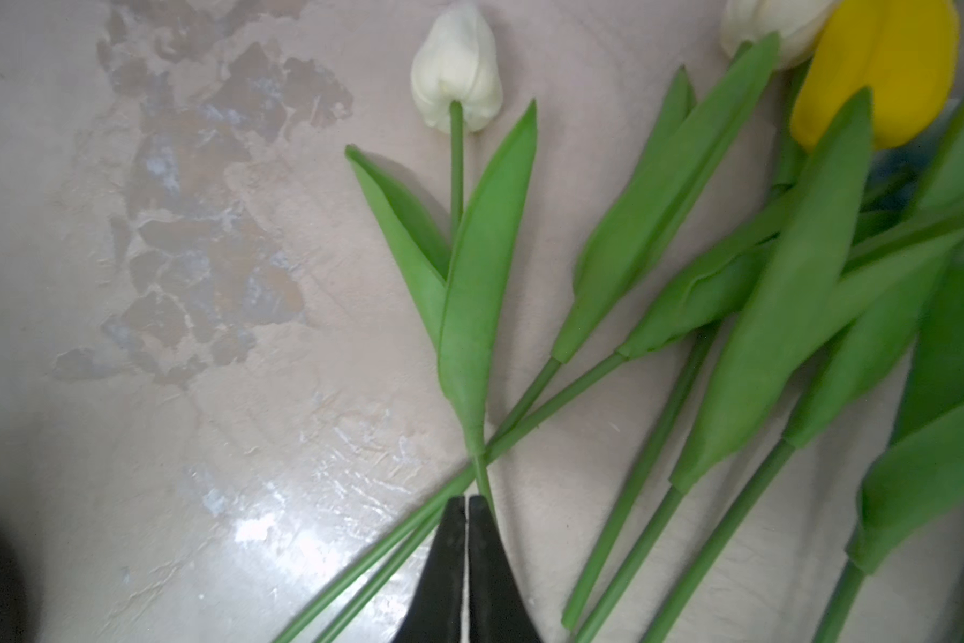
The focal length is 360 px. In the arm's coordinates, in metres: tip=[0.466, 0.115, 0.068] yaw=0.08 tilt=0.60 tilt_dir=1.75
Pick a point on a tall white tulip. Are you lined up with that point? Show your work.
Tall white tulip: pixel (456, 59)
Spot straight below the gripper: (471, 471)
Error right in the picture ≈ -0.003 m
Error up in the picture ≈ 0.136 m
Picture right, in the arm's axes = (cos(yaw), sin(yaw)) = (cos(0.08), sin(0.08)) = (0.997, 0.080)
Picture up, in the arm's axes = (-sin(yaw), cos(yaw)) = (-0.080, 0.997)
Move = error right × picture right + error up × picture up = -0.003 × (0.997, 0.080) + 0.136 × (-0.080, 0.997) = (-0.014, 0.135) m
Goal = tip + move = (0.466, 0.115) + (-0.014, 0.135) = (0.452, 0.250) m
Distance to move = √((-0.014)² + 0.135²) = 0.136 m
Lined up (within 0.02 m)? 0.136 ≥ 0.02, so no
